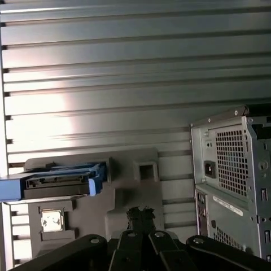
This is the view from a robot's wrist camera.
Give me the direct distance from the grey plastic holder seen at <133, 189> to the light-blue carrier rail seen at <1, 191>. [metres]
Approximately 0.206 metres.
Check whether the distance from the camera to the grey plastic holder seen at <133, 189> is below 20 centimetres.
no
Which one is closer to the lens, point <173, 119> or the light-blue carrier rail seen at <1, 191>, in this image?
Going with the light-blue carrier rail seen at <1, 191>.
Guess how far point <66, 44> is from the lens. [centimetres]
I'd say 37.3 centimetres.
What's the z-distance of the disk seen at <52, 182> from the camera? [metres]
Roughly 0.212 metres from the viewpoint.
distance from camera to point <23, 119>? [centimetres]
Maybe 36.3 centimetres.
